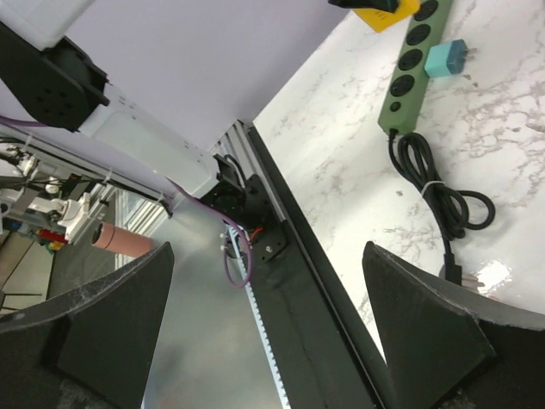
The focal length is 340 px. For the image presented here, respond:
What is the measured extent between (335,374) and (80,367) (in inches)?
16.15

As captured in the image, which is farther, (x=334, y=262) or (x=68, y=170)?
(x=68, y=170)

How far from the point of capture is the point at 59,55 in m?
0.356

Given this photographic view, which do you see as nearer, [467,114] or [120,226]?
[467,114]

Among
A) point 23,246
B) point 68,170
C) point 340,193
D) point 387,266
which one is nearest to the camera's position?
point 387,266

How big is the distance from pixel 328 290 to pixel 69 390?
1.459 ft

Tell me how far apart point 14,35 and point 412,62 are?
0.487m

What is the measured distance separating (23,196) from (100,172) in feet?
0.612

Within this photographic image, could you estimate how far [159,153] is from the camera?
17.93 inches

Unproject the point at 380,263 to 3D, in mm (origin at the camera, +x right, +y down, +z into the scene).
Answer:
(40, 22, 125)

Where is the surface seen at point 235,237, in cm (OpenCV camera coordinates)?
(-7.4, 6.5, 67.3)

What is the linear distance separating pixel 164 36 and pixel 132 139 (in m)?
0.350

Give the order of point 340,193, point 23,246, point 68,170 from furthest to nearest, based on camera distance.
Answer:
point 23,246, point 68,170, point 340,193

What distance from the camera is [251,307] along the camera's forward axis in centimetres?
56.9

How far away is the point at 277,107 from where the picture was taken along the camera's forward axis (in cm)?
74.7

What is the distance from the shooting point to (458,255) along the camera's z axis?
0.382 m

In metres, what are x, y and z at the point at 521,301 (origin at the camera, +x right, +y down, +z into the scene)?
(0.244, 0.096, 0.327)

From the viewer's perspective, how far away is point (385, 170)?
1.615ft

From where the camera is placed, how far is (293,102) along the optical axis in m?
0.713

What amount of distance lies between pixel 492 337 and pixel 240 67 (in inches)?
30.90

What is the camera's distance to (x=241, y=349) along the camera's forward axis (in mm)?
549

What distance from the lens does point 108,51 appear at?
0.654 meters
